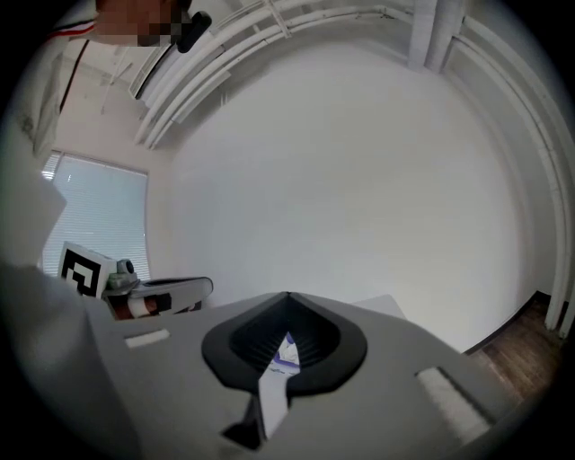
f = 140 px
Prompt: Which has the larger distance to the camera, pixel 199,265 or pixel 376,267?
Response: Looks like pixel 199,265.

Prompt: closer one? pixel 186,205 / pixel 326,103
Response: Pixel 326,103, I think.

Prompt: how far away is pixel 319,155 from pixel 385,124
(in centimeters)
Response: Approximately 40.3 centimeters.

Prompt: I need to know if pixel 385,124 is closer than 20 centimeters to the camera. (yes/no)
Response: no

Prompt: Is distance camera to pixel 319,155 smaller than 100 centimeters? (yes/no)
Response: yes

Prompt: Using depth, how far is pixel 376,267 from pixel 326,103? (in centimeters)
Response: About 93.9 centimeters.

